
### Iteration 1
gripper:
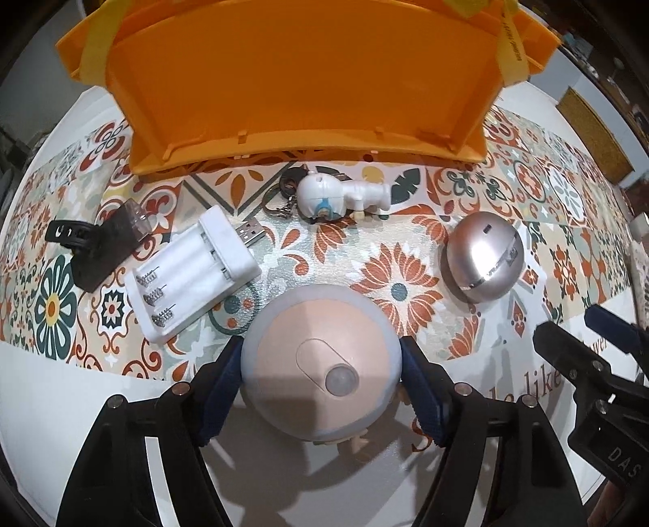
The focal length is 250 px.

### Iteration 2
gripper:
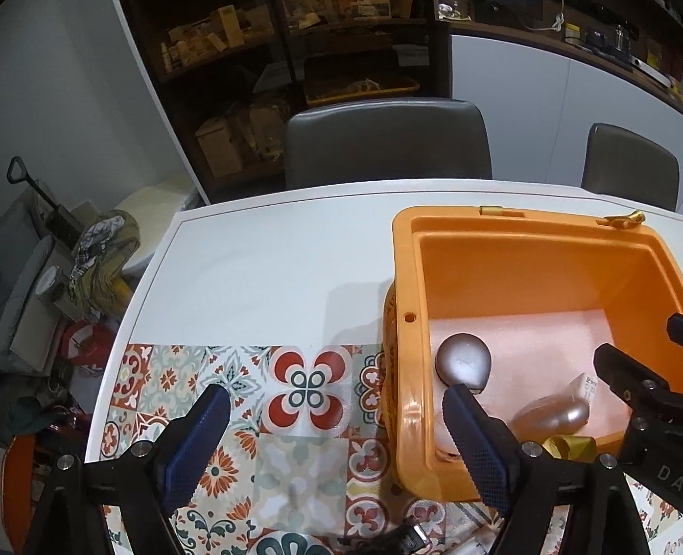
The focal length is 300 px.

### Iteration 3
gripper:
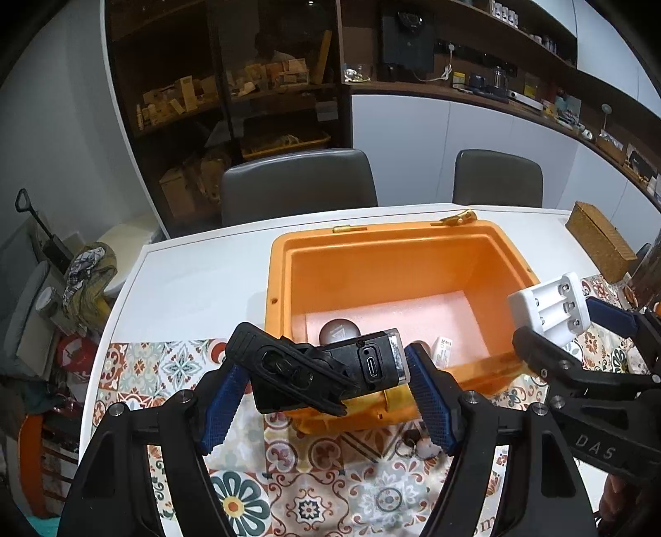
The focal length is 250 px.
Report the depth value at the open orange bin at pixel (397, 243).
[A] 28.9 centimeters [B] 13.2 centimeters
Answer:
A
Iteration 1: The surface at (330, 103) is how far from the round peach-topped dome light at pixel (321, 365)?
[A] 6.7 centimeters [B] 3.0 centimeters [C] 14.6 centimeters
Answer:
C
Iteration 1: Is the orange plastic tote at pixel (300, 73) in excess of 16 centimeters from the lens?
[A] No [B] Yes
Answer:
A
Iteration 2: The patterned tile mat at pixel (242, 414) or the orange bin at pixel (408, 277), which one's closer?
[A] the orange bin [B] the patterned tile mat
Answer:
A
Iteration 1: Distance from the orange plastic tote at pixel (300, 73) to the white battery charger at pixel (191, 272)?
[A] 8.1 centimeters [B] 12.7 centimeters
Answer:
B
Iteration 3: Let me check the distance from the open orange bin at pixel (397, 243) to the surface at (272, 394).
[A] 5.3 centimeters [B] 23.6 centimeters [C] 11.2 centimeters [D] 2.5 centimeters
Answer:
B
